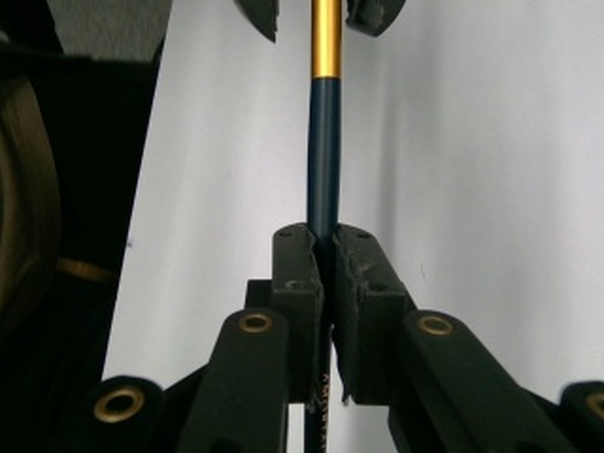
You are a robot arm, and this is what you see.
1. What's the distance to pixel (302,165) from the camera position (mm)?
208 mm from the camera.
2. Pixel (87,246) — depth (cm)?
Around 31.2 cm.
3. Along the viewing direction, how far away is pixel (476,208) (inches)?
Roughly 8.1 in from the viewpoint.
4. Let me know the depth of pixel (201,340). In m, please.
That's 0.181 m.
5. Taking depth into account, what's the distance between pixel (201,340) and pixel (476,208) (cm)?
roughly 14.6 cm
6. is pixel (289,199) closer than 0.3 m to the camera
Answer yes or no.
Yes.
